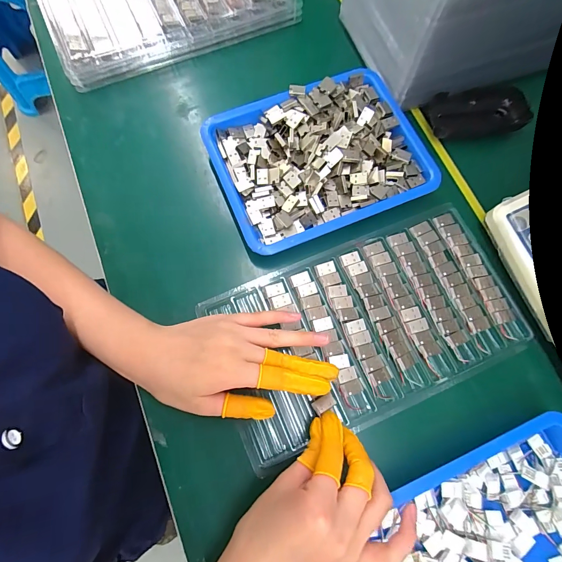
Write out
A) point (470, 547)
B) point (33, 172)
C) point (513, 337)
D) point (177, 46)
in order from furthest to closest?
1. point (33, 172)
2. point (177, 46)
3. point (513, 337)
4. point (470, 547)

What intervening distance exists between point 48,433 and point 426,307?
314 millimetres

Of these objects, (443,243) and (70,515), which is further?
(443,243)

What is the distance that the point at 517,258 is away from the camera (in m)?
0.317

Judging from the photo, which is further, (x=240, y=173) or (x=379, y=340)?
(x=240, y=173)

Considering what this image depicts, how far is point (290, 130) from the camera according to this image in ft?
1.160

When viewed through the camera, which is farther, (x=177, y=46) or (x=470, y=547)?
(x=177, y=46)

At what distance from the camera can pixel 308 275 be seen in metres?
0.331

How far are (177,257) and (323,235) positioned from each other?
6.02 inches

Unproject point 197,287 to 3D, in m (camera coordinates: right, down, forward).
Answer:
(-0.085, 0.006, 0.335)

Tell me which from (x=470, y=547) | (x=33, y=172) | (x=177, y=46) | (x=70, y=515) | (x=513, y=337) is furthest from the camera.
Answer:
(x=33, y=172)

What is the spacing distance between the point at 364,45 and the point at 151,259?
0.356 metres

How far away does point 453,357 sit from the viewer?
0.312 metres

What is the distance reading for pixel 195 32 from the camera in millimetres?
398

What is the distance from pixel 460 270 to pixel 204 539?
341 millimetres

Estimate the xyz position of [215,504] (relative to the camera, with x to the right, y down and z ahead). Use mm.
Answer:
(-57, 195, 286)

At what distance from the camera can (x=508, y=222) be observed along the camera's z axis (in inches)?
12.61

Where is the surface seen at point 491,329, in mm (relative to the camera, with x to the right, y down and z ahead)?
(204, 47, 319)

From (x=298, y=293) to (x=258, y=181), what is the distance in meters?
0.125

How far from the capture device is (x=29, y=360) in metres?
0.199

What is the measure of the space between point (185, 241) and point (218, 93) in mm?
197

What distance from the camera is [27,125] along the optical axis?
1.289 meters

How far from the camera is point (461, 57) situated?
13.21 inches
